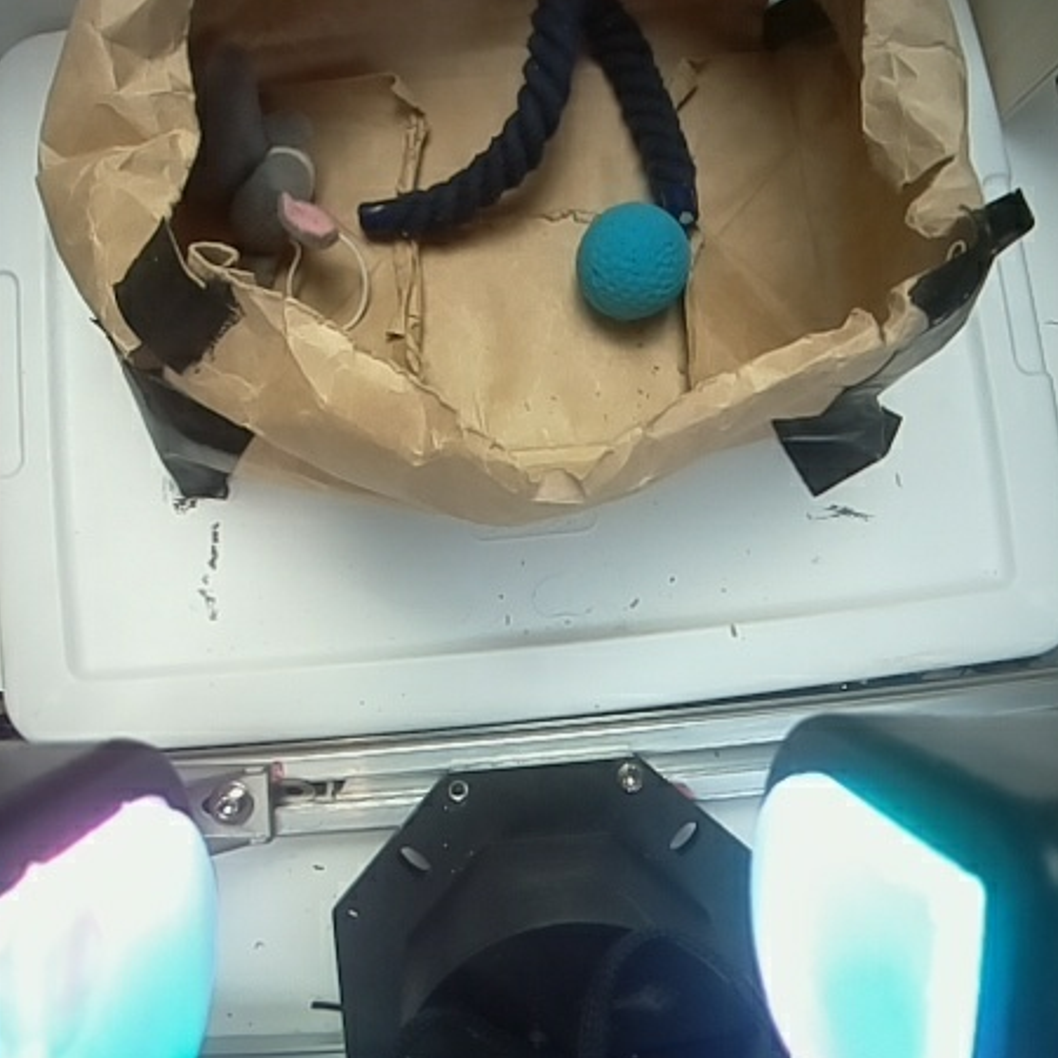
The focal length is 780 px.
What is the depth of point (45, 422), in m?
0.297
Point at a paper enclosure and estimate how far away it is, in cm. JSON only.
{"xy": [513, 466], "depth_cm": 15.8}
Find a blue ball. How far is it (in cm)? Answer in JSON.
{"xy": [635, 262], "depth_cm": 26.0}
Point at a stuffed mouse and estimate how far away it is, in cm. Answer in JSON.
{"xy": [259, 165], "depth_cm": 26.8}
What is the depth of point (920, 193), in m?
0.184
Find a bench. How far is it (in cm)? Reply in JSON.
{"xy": [560, 588], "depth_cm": 28.6}
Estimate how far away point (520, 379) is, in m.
0.294
